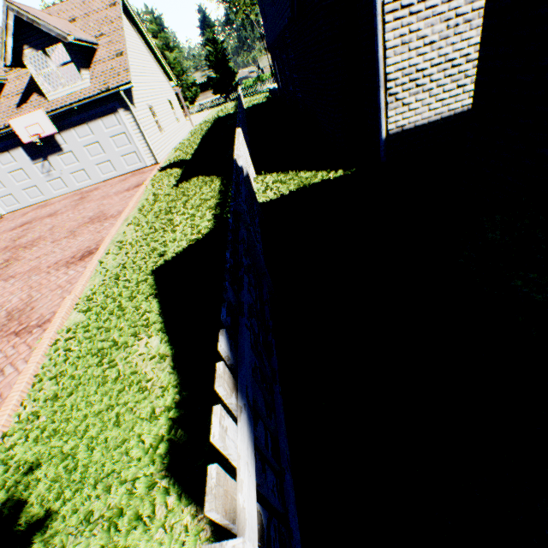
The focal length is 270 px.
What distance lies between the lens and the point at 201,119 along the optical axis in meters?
30.8

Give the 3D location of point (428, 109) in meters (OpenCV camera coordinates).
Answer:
(2.99, -3.18, 5.29)

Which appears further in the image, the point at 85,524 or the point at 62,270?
the point at 62,270

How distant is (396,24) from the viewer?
4523 millimetres

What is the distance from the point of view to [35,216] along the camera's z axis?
12930 millimetres

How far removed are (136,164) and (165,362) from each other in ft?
46.1

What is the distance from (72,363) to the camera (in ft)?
14.5

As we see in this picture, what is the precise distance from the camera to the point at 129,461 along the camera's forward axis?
3102 mm

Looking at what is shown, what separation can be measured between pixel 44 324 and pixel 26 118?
12.8 m

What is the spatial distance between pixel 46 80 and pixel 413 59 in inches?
644

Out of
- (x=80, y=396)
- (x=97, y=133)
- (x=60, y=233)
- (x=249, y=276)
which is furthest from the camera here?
(x=97, y=133)

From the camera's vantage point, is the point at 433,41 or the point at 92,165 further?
the point at 92,165

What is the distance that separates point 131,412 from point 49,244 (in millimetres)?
8106

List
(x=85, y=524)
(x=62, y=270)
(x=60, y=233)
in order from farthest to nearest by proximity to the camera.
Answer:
(x=60, y=233) > (x=62, y=270) > (x=85, y=524)

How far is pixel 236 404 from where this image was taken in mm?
1282

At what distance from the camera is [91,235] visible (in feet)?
27.8

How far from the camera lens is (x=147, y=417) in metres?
3.40

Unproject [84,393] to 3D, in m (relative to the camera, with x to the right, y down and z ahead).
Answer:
(-2.70, 1.70, 3.90)

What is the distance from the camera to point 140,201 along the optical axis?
10.1 meters

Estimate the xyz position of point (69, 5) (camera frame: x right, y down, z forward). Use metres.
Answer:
(-10.64, -13.99, 14.28)

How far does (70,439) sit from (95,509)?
3.23 ft

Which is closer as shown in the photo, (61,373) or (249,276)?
(249,276)

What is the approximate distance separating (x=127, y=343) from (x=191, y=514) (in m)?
2.99
